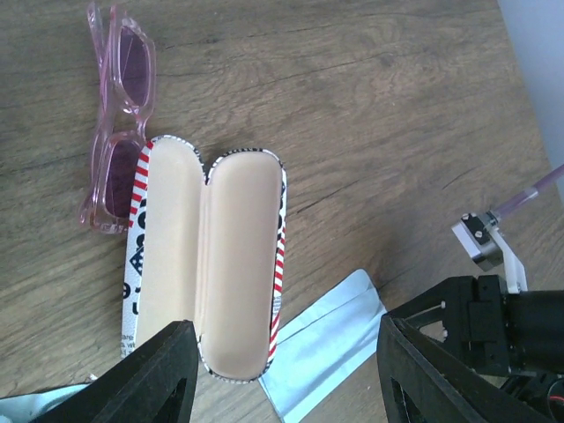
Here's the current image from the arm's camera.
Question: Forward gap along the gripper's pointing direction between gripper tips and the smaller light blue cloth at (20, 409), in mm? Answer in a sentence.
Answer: The approach-axis offset between the TCP and the smaller light blue cloth at (20, 409) is 63 mm.

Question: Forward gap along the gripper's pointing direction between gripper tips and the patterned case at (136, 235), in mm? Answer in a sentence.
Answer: The approach-axis offset between the TCP and the patterned case at (136, 235) is 103 mm.

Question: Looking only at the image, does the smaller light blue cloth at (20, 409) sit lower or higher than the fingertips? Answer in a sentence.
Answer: The smaller light blue cloth at (20, 409) is lower in the image.

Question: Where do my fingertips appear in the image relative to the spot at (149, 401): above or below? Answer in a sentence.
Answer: In the image, the fingertips are above the spot at (149, 401).

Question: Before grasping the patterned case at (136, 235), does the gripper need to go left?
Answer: Yep

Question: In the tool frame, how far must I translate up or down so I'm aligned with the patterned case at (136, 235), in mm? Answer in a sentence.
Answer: The gripper's vertical error to the patterned case at (136, 235), expressed in its own frame, is 23 mm down.

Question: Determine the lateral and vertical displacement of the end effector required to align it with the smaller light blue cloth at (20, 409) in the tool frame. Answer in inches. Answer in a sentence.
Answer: The alignment correction needed for the smaller light blue cloth at (20, 409) in the gripper's own frame is 6.1 in left and 4.6 in down.

